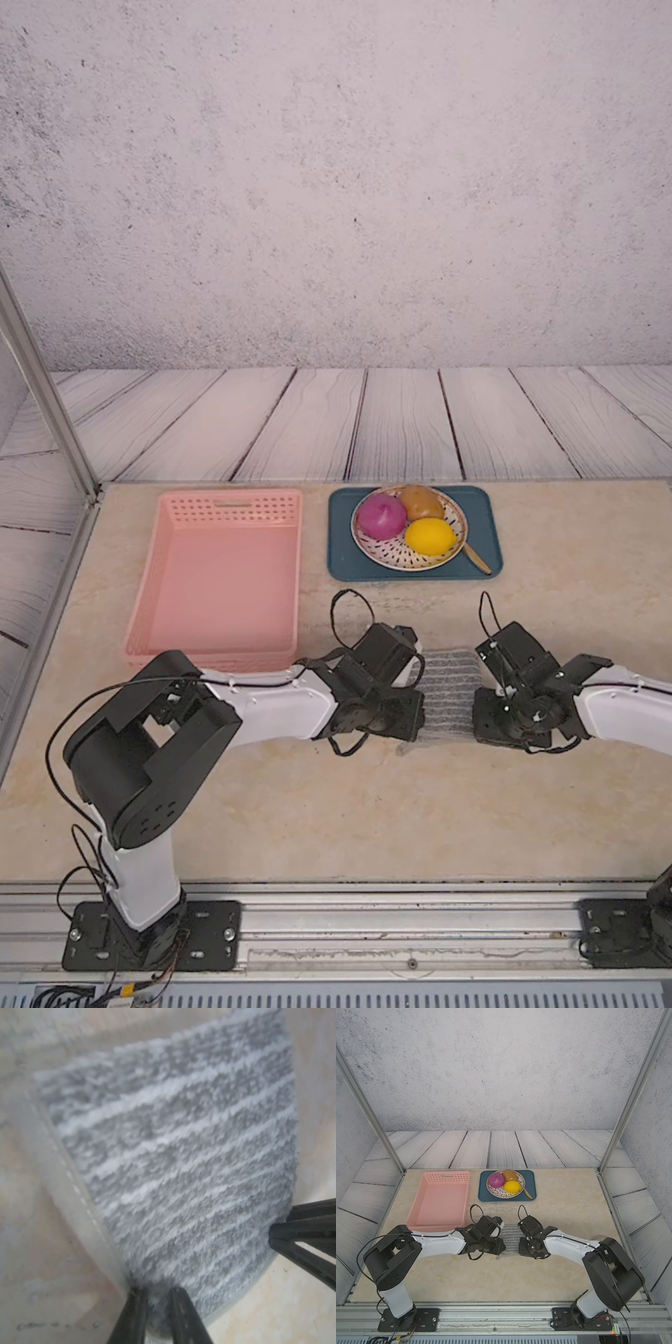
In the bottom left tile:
* **tool-frame planar fingertip move to the dishcloth seen at x=174, y=1159:** 0.9 cm right / 6.3 cm up
